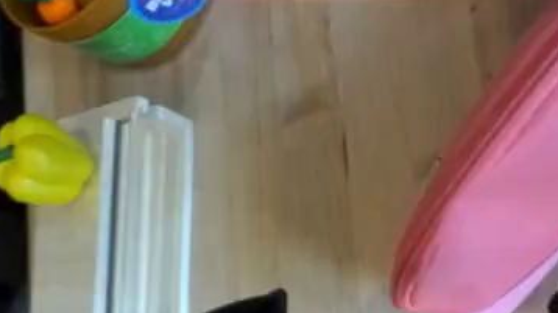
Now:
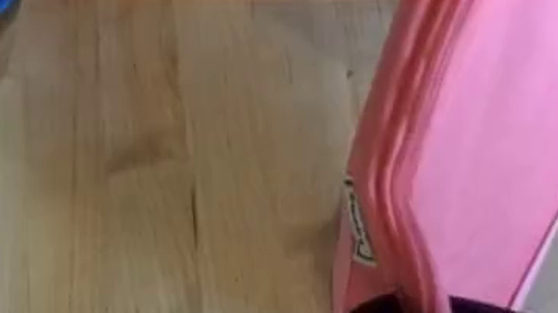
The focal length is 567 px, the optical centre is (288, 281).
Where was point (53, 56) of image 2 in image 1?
[239, 36]
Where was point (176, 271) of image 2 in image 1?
[334, 201]
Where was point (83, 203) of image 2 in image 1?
[266, 152]
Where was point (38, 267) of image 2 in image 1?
[239, 204]
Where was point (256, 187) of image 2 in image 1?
[394, 126]
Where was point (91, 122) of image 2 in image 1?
[268, 87]
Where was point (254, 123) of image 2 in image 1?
[392, 69]
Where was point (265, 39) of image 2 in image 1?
out of view
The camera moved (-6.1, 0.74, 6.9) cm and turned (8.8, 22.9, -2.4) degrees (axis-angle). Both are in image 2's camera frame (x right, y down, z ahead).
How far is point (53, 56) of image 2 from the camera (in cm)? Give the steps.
In image 1: (239, 36)
Lens distortion: small
Corrected for the turn = (239, 36) rotated by (-8.8, -22.9, 2.4) degrees = (8, 106)
Shift in y = 106 - 56 = 50 px
Pixels from centre = 106 - 281 = -175 px
Depth = (focal length × move down - pixels from centre × move ahead) / shift = (567 × 0.74 - (-175) × 6.9) / 50 = (419.58 - (-1207.5)) / 50 = 1627.08 / 50 = 32.5 cm
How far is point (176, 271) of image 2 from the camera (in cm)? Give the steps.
In image 1: (334, 201)
Lens distortion: small
Corrected for the turn = (334, 201) rotated by (-8.8, -22.9, 2.4) degrees = (103, 285)
Shift in x = 103 - 176 = -73 px
Pixels from centre = 103 - 288 = -185 px
Depth = (focal length × move right - pixels from centre × move ahead) / shift = (567 × (-6.1) - (-185) × 6.9) / (-73) = (-3458.7 - (-1276.5)) / (-73) = -2182.2 / (-73) = 29.9 cm
